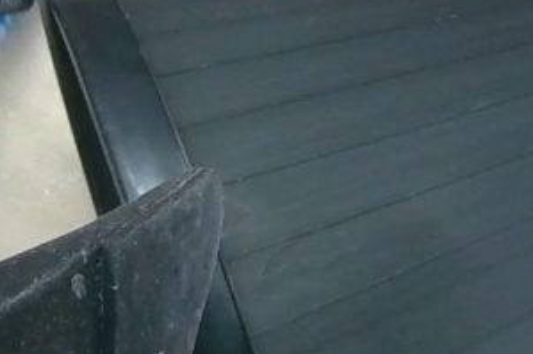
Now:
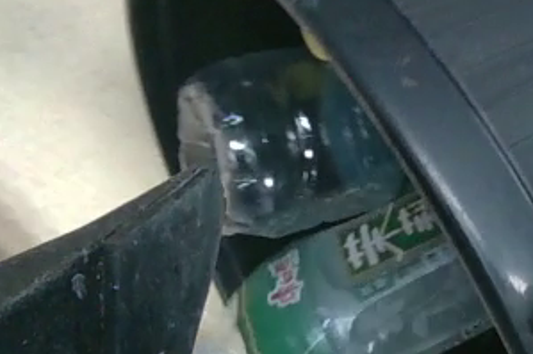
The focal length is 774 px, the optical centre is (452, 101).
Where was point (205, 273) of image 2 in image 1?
on the gripper
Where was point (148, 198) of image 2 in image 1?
on the gripper
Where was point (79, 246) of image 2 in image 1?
on the gripper
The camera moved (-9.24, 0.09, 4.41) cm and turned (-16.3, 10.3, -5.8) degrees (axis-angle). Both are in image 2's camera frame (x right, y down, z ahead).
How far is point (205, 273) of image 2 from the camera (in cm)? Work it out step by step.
In image 1: it moves with the camera, so can't triangulate
Depth by eye ≈ 14.2 cm
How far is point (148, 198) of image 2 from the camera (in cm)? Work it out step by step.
In image 1: it moves with the camera, so can't triangulate
Depth by eye ≈ 12.5 cm
